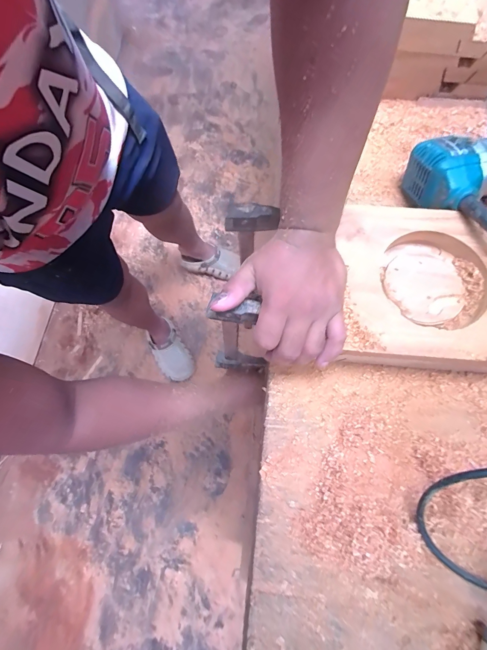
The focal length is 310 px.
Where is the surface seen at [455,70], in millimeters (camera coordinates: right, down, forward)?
(284, -341, 417)

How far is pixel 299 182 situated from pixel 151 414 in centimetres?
34.4

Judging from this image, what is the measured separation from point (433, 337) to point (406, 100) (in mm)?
379

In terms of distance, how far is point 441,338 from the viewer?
0.304 m

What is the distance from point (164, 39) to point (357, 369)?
7.251 ft

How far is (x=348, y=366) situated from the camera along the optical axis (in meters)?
0.349

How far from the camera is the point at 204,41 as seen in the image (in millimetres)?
1718

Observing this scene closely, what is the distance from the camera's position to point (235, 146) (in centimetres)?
152.0

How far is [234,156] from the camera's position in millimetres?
1484

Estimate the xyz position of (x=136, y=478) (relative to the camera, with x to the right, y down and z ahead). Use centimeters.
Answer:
(-37.6, 54.0, 109.1)

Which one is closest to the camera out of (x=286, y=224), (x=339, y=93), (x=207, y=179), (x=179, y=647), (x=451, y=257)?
(x=339, y=93)

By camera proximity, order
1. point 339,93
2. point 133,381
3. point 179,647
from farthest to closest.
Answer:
1. point 179,647
2. point 133,381
3. point 339,93

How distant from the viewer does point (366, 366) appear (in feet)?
1.146

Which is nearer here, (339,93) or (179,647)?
(339,93)

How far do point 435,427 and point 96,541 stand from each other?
118.0 centimetres

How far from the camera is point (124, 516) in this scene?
41.99 inches

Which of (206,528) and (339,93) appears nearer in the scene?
(339,93)

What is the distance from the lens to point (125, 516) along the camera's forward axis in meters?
1.067

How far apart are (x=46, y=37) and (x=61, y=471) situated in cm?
126.0

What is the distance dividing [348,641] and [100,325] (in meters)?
1.214

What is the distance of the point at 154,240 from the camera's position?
1357mm

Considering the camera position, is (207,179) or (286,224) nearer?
(286,224)

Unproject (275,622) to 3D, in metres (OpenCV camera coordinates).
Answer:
(0.029, 0.268, 0.280)
